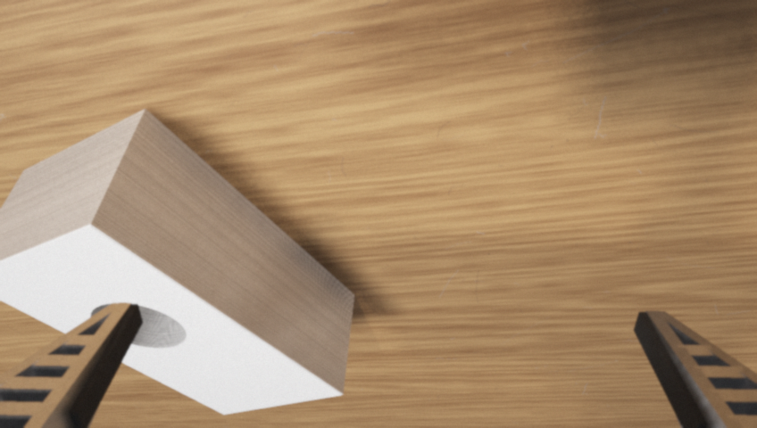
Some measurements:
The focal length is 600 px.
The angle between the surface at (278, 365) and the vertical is 90°.
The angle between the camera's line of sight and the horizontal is 39°.
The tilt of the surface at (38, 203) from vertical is 0°.
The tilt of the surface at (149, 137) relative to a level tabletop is 90°.
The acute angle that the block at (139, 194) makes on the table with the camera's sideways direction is 59°.
